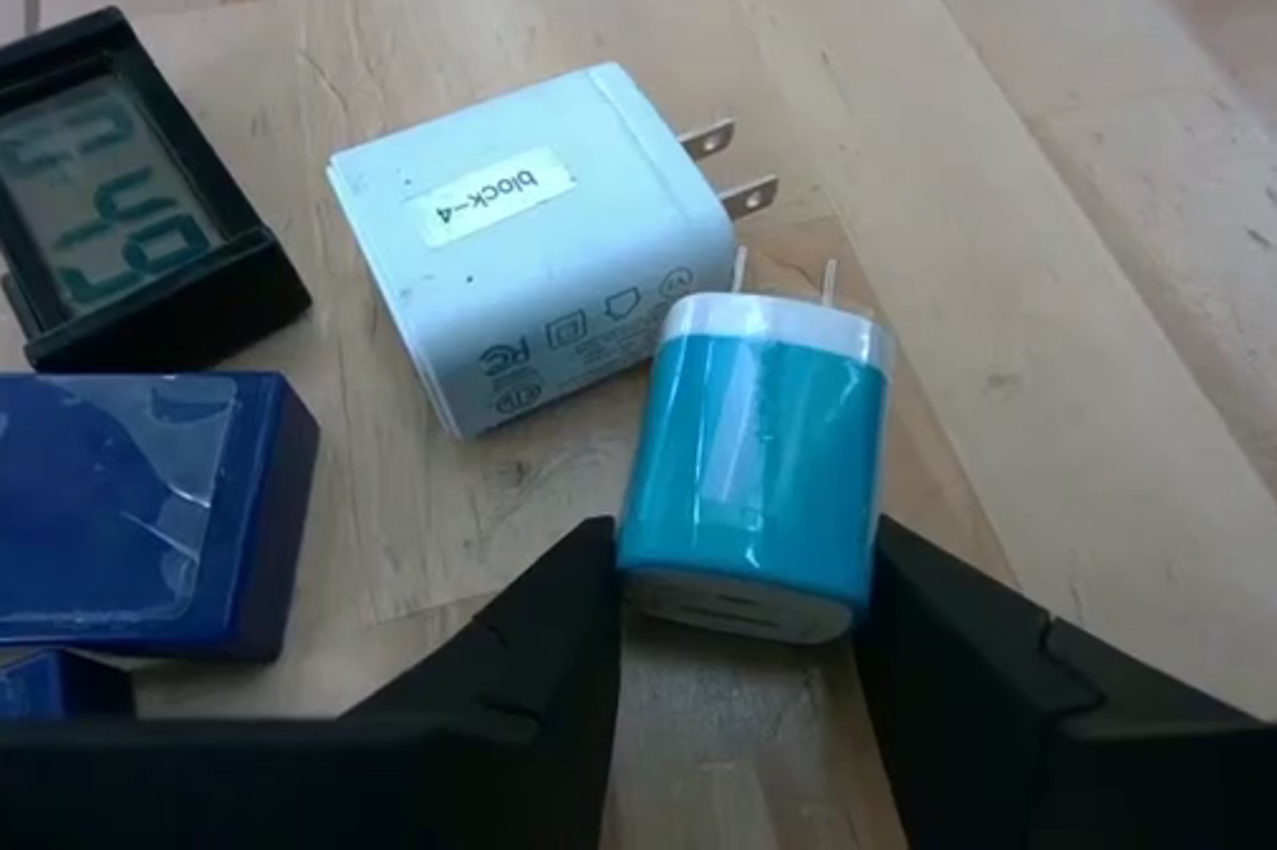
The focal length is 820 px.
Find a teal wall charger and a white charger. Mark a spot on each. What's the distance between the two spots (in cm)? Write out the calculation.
Teal wall charger: pixel (750, 470), depth ~ 8.7 cm
White charger: pixel (523, 243), depth ~ 9.7 cm
Difference across the image ~ 3.7 cm
Depth difference = 9.7 - 8.7 = 1.0 cm
Distance = sqrt(difference across the image**2 + depth difference**2) = sqrt(3.7**2 + 1.0**2) = 3.8 cm
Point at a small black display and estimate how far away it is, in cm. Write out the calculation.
Position in the image: (92, 182)
Edges: (0, 250), (209, 144)
Apparent size = sqrt((209 - 0)**2 + (250 - 144)**2) = 234 px
True size ~ 3.2 cm
Depth = focal length * true size / apparent size = 820 * 3.2 / 234 = 11.2 cm
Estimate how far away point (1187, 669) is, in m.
0.10
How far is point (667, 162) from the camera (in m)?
0.11
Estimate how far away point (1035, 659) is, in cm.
6.7
